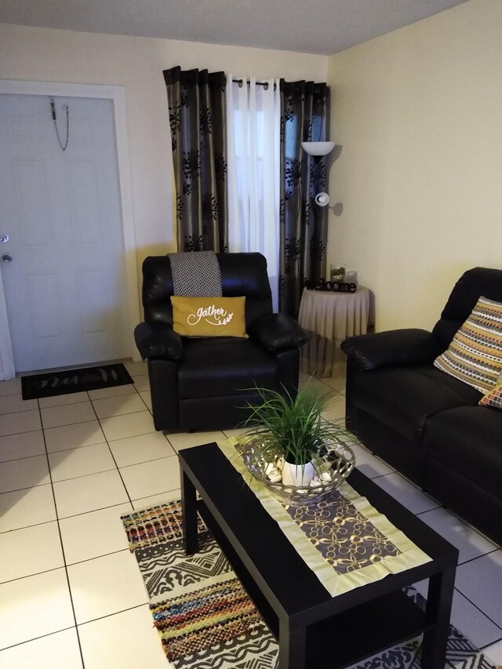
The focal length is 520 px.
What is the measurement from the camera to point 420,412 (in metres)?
2.32

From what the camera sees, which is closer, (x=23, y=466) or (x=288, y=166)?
(x=23, y=466)

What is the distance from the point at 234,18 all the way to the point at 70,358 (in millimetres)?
2703

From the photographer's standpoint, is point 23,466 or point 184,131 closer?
point 23,466

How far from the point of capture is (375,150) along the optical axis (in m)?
3.83

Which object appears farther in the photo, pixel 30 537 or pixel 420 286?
pixel 420 286

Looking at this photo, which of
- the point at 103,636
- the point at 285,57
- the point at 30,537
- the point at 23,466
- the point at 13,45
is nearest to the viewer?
the point at 103,636

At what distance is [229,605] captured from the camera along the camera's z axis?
6.06 feet

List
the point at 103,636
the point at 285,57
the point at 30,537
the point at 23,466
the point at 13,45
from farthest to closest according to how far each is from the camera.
the point at 285,57, the point at 13,45, the point at 23,466, the point at 30,537, the point at 103,636

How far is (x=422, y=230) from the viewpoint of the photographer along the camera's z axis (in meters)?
3.48

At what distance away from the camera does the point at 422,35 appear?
3.28 m

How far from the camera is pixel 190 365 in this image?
2932 millimetres

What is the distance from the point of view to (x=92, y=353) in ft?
14.0

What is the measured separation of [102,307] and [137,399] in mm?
982

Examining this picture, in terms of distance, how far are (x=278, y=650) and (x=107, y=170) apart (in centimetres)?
339

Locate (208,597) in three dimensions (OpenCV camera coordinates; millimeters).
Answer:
(-153, 942, 1881)

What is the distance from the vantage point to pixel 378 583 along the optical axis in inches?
53.4

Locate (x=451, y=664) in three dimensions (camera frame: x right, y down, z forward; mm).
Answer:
(618, 1018, 1618)

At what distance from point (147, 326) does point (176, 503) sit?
3.89ft

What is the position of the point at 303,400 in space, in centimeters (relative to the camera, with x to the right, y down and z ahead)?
(17, 21, 169)

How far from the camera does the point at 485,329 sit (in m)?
2.59

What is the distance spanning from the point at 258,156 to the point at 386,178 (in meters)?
1.04

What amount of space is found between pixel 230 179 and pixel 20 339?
2040mm
